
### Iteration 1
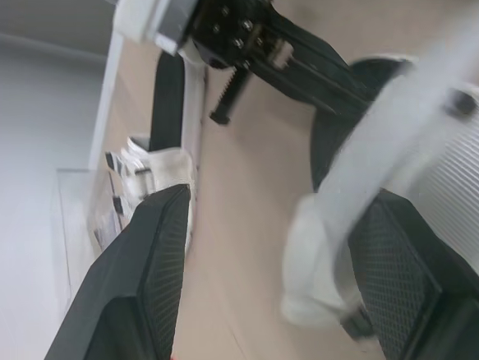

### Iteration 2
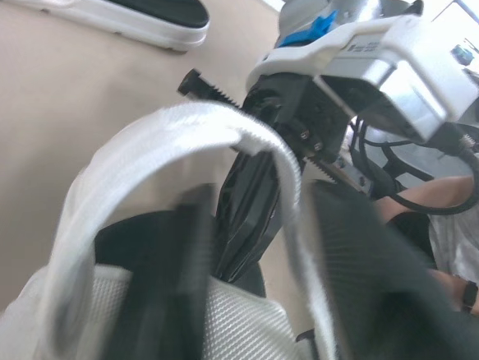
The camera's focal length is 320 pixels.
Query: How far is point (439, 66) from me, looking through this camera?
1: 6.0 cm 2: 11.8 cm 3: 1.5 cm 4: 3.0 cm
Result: 2
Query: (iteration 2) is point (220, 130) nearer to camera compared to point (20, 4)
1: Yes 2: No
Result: 1
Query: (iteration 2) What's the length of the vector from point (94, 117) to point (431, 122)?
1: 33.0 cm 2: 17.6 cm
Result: 2
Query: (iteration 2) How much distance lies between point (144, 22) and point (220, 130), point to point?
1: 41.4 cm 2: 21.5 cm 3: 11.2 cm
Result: 2
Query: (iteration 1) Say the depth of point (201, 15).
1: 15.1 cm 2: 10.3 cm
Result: 1
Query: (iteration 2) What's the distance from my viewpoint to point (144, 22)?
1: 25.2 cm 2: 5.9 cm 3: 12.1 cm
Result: 1
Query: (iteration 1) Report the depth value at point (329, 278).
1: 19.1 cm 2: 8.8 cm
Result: 2
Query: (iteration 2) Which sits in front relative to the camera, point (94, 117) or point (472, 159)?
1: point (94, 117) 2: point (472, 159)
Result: 2
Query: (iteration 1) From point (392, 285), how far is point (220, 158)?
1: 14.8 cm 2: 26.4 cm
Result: 2
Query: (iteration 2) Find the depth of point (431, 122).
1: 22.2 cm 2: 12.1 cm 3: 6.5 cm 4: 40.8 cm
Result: 2
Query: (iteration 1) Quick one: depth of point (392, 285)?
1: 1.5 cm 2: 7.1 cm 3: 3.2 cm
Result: 2
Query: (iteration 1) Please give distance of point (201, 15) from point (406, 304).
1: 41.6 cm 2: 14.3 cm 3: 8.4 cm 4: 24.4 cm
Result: 2
